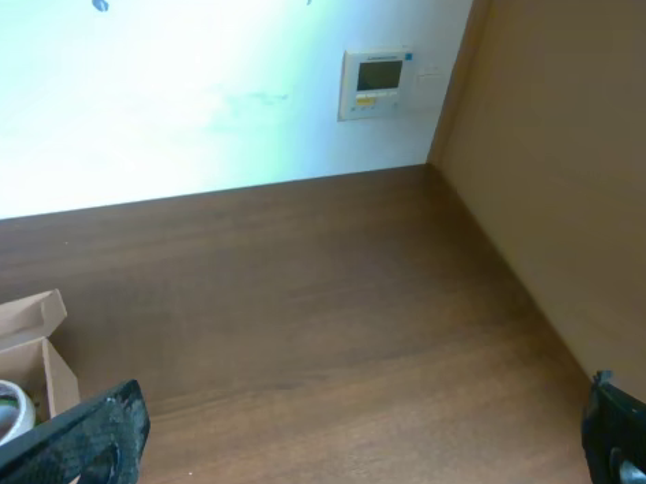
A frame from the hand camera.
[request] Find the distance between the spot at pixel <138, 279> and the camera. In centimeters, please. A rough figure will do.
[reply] Approx. 71 centimeters.
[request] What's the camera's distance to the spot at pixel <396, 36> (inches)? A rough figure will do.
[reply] Approx. 29 inches.
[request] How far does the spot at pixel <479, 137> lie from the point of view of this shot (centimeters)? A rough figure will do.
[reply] Approx. 80 centimeters.
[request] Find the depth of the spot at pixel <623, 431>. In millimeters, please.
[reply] Approx. 75 millimeters.
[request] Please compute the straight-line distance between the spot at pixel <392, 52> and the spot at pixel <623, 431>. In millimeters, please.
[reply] Approx. 761 millimeters.
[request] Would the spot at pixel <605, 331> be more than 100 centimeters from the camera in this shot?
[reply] No.
